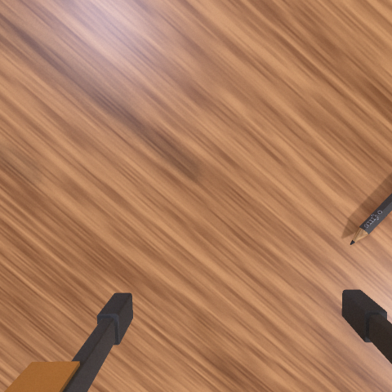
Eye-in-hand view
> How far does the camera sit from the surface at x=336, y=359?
around 21.1 centimetres
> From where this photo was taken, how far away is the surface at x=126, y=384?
around 22.6 centimetres
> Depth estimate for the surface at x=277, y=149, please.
around 19.9 centimetres
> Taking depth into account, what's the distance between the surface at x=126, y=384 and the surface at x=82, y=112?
around 21.3 centimetres
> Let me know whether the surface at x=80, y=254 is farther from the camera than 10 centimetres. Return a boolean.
true
